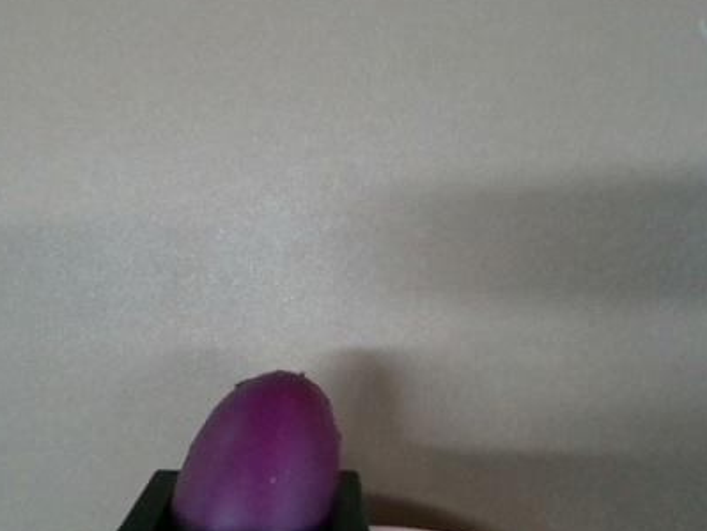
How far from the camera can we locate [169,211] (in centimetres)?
19.1

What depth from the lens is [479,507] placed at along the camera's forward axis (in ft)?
0.581

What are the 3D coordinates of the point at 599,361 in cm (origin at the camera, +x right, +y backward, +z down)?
(6.0, -17.3, 2.4)

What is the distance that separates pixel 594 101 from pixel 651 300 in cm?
5.0

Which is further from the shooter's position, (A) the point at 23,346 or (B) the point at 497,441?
(A) the point at 23,346

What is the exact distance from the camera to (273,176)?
186 millimetres

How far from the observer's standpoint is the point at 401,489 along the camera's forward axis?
0.591ft

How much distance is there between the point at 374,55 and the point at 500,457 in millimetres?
108

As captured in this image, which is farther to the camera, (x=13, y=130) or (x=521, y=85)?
(x=13, y=130)

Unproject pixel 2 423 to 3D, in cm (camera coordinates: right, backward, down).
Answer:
(-10.8, -20.1, 4.9)

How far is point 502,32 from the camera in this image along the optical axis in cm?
17.6

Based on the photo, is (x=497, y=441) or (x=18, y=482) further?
(x=18, y=482)

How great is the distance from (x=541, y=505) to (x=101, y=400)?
0.124m

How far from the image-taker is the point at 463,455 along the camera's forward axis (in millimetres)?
178

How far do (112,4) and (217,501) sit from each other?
148 mm

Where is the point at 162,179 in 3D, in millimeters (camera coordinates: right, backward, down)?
(-54, -191, -24)

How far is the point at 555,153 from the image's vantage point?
0.174 m

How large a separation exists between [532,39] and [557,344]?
76mm

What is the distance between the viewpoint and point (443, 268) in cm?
17.9

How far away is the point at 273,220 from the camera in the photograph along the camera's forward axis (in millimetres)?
186

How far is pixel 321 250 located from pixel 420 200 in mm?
29
